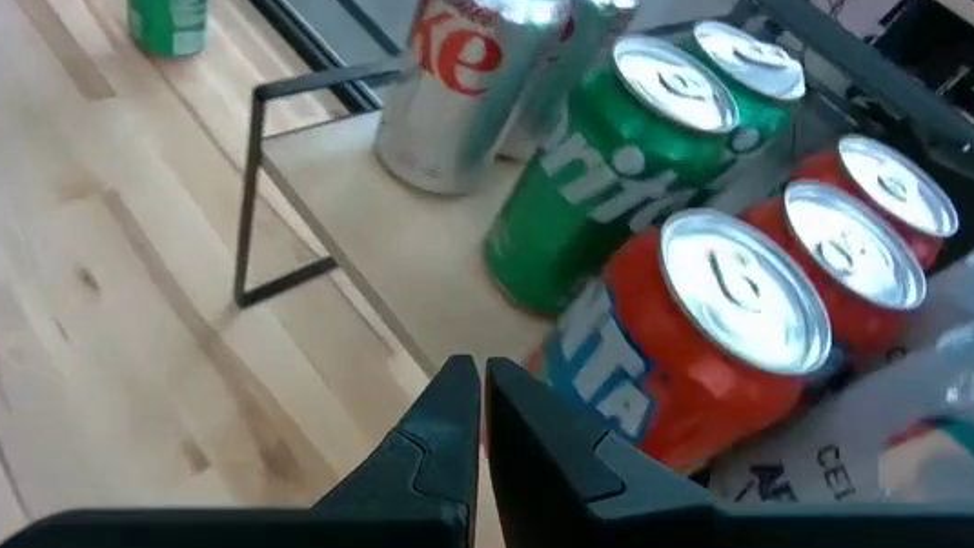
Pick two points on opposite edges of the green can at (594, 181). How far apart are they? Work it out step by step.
True size ≈ 12.9 cm
Edge pixels: (498, 284), (703, 67)
Size in pixels = √((703 - 498)² + (284 - 67)²) = 299 px
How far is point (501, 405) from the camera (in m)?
0.088
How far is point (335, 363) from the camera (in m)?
0.413
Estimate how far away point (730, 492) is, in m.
0.195
